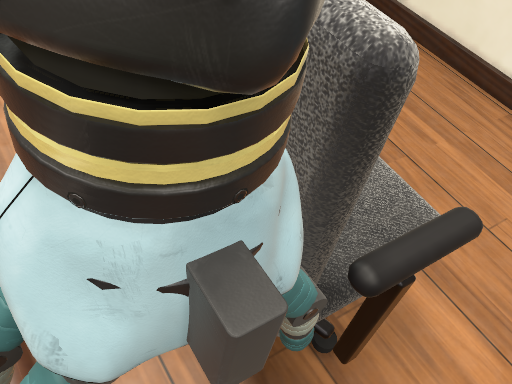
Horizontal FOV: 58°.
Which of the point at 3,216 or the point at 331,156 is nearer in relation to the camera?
the point at 3,216

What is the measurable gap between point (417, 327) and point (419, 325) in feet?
0.037

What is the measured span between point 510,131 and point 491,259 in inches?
34.74

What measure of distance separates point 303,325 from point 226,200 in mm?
121

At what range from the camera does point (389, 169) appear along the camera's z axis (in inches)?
45.52

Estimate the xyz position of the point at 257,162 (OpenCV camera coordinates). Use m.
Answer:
(0.000, -0.006, 0.090)

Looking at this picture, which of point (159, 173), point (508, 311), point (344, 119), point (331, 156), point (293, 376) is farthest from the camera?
point (508, 311)

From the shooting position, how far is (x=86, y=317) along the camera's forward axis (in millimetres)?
103

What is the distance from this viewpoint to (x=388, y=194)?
109.2 centimetres

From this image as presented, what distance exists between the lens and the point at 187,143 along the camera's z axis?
74 mm

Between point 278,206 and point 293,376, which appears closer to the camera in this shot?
point 278,206

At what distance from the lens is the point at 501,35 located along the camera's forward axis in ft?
7.758

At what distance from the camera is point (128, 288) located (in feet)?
0.321

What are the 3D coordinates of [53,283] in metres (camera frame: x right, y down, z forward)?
(-0.043, 0.020, 0.100)

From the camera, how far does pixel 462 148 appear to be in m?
2.123

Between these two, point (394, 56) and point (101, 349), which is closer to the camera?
point (101, 349)

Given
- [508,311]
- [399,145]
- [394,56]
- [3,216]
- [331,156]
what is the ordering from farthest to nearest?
[399,145], [508,311], [331,156], [394,56], [3,216]

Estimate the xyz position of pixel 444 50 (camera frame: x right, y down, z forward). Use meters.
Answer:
(1.059, -0.795, 2.620)

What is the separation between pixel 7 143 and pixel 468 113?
2075mm

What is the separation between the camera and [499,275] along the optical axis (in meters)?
1.654

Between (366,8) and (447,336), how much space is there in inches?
49.74

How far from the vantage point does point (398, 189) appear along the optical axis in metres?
1.109

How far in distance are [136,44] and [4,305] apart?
11.4 centimetres
